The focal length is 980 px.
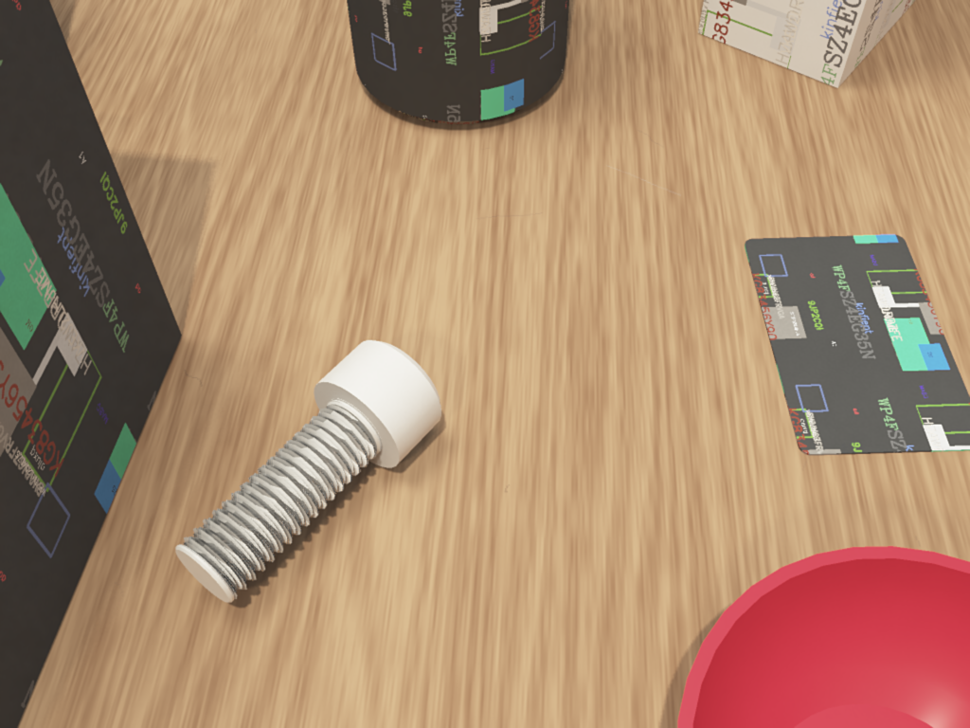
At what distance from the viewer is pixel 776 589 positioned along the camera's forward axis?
0.214m

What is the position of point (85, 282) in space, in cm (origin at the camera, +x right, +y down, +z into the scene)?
(-9.9, -2.0, 24.5)

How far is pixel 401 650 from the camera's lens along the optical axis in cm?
24.5

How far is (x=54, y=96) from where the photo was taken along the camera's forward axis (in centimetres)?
22.2

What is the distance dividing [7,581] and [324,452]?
7.8cm

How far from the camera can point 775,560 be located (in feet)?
0.849

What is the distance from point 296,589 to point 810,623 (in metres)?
0.127

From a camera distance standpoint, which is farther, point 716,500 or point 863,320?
point 863,320

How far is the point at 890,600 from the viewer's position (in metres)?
0.226

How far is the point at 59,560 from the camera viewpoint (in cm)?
24.5

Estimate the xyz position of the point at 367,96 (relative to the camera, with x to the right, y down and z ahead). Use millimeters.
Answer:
(-46, -104, 382)

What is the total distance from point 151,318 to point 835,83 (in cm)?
26.9

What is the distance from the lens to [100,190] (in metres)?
0.248

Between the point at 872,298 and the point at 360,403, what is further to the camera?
the point at 872,298

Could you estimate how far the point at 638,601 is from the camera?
0.252 metres

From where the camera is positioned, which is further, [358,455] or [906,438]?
[906,438]

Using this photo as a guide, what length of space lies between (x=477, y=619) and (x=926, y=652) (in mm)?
107
